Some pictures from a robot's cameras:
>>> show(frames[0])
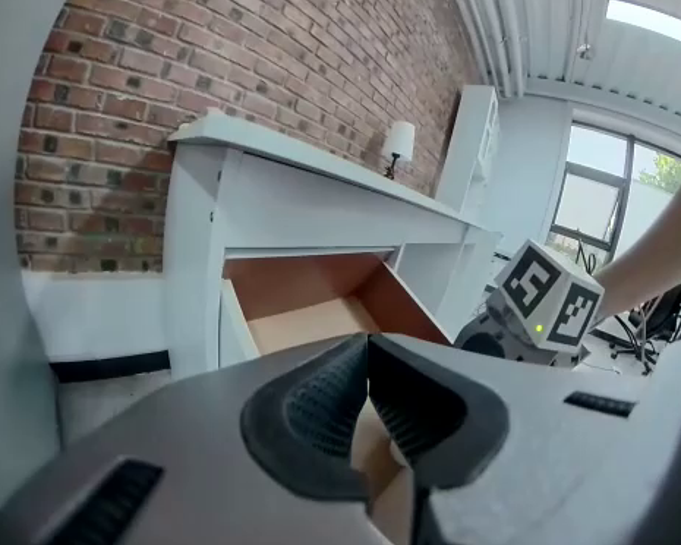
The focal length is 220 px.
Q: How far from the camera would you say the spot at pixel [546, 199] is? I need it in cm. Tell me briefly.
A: Around 186.4 cm.
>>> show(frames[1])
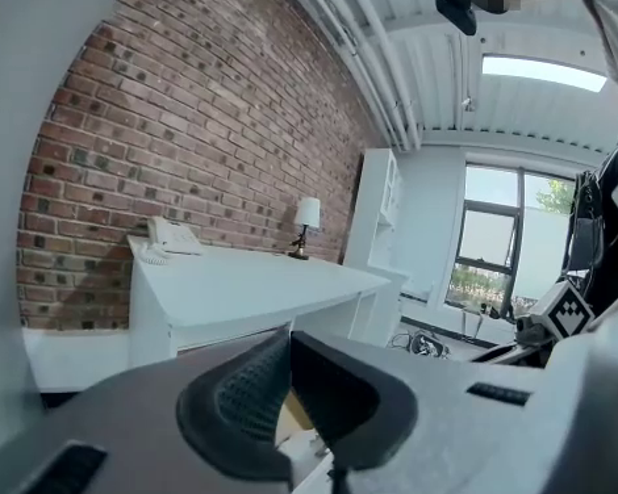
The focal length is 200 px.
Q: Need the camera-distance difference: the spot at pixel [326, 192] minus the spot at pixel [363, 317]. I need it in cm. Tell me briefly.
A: Around 35.0 cm deeper.
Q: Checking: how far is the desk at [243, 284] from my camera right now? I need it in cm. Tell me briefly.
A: Estimated at 43.9 cm.
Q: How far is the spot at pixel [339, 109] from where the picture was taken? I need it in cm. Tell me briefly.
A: It's about 147.5 cm away.
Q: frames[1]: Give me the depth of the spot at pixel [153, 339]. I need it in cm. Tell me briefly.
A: About 31.8 cm.
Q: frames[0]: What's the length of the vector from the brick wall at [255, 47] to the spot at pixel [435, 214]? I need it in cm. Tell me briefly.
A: roughly 71.2 cm
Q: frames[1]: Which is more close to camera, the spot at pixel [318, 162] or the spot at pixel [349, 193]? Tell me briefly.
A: The spot at pixel [318, 162] is closer to the camera.
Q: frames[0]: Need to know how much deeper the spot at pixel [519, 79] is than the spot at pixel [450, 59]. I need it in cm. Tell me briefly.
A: The spot at pixel [519, 79] is 28.1 cm farther back.
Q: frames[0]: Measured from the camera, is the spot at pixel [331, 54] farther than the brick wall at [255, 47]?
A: yes
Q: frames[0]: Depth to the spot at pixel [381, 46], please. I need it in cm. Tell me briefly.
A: Somewhere near 68.5 cm.
